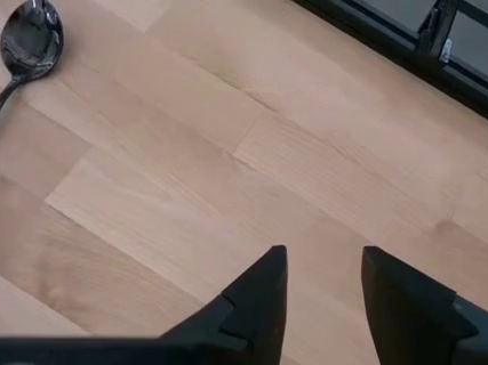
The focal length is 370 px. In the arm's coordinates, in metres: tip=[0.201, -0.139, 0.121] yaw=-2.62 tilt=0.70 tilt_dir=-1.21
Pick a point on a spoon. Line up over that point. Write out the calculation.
Spoon: pixel (31, 41)
Where the gripper would land: (279, 305)
Error right in the image ~ -0.171 m
Error up in the image ~ 0.166 m
Image right, in the arm's axes = (cos(yaw), sin(yaw)) = (cos(-2.62), sin(-2.62)) = (-0.867, -0.498)
Image up, in the arm's axes = (-sin(yaw), cos(yaw)) = (0.498, -0.867)
Move = error right * image right + error up * image up = -0.171 * (-0.867, -0.498) + 0.166 * (0.498, -0.867) = (0.231, -0.059) m
New position = tip + move = (0.201, -0.139) + (0.231, -0.059) = (0.432, -0.198) m
Distance to move = sqrt(0.231**2 + (-0.059)**2) = 0.238 m
Lined up before the move (within 0.02 m)? 0.238 >= 0.02, so no
